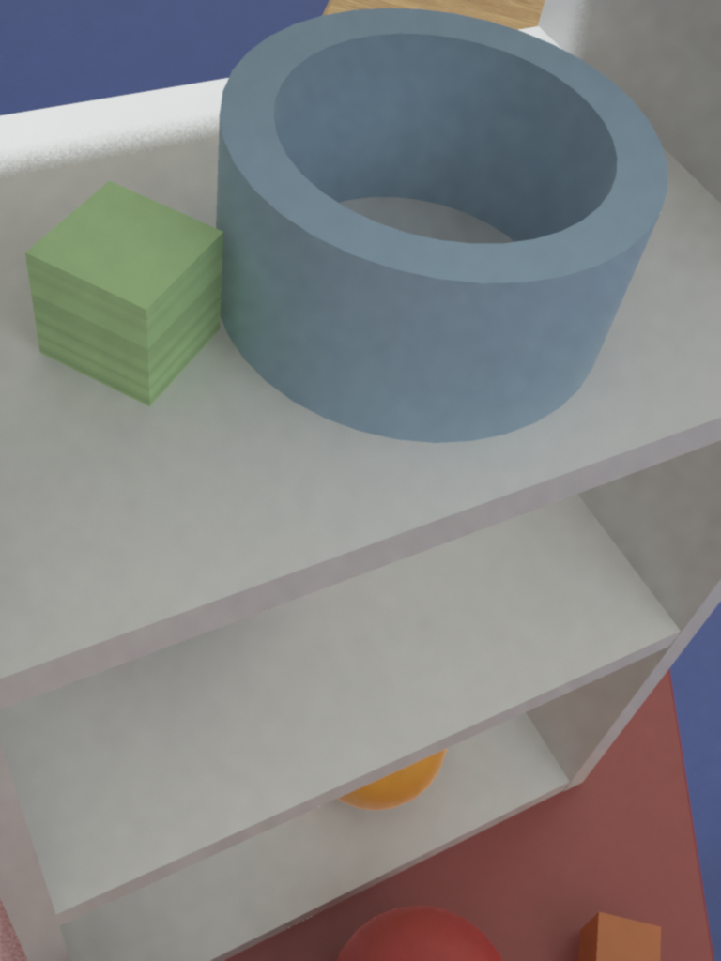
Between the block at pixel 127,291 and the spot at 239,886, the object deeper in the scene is the spot at 239,886.
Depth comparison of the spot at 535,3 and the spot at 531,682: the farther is the spot at 535,3.
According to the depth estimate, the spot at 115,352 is 229 mm from the camera.
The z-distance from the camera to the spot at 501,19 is 1504 mm.
